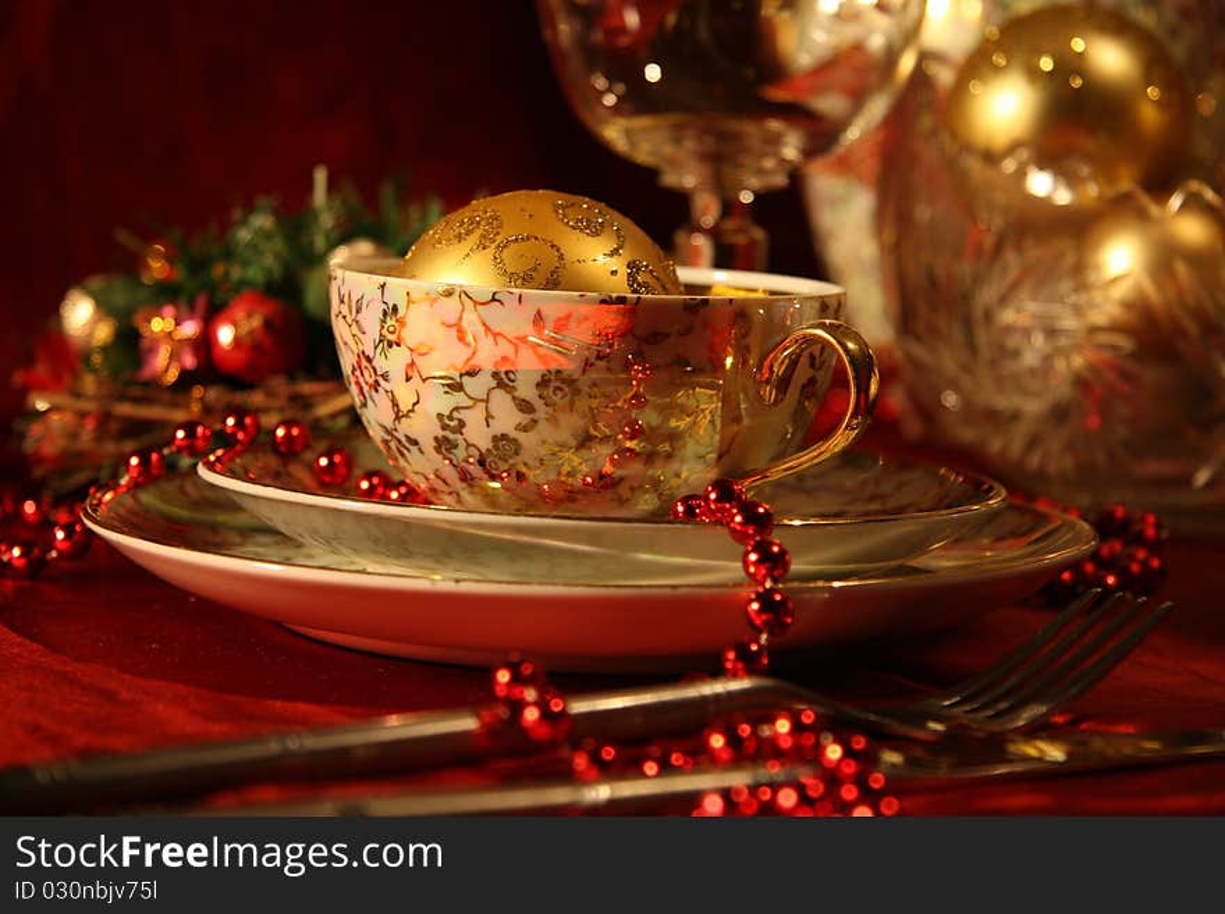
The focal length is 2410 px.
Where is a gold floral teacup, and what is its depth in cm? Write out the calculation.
Position in the image: (595, 384)
Opposite edges: (348, 384), (874, 388)
Size in the image = sqrt((874 - 348)^2 + (388 - 384)^2) = 526 px
Physical size: about 10.2 cm
Depth = focal length * physical size / size in the image = 2410 * 10.2 / 526 = 46.7 cm
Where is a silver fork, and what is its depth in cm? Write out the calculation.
Position in the image: (1044, 668)
Opposite edges: (927, 729), (1172, 604)
Size in the image = sqrt((1172 - 927)^2 + (729 - 604)^2) = 275 px
Physical size: about 5.1 cm
Depth = focal length * physical size / size in the image = 2410 * 5.1 / 275 = 44.7 cm
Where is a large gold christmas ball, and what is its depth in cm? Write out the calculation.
Position in the image: (542, 246)
Opposite edges: (419, 238), (670, 260)
Size in the image = sqrt((670 - 419)^2 + (260 - 238)^2) = 252 px
Physical size: about 5.0 cm
Depth = focal length * physical size / size in the image = 2410 * 5.0 / 252 = 47.8 cm
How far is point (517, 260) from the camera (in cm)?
47.4
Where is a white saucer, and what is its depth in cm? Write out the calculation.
Position in the image: (557, 614)
Opposite edges: (84, 516), (1086, 551)
Size in the image = sqrt((1086 - 84)^2 + (551 - 516)^2) = 1003 px
Physical size: about 17.9 cm
Depth = focal length * physical size / size in the image = 2410 * 17.9 / 1003 = 43.0 cm
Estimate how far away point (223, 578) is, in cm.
43.0
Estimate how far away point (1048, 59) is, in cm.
65.4
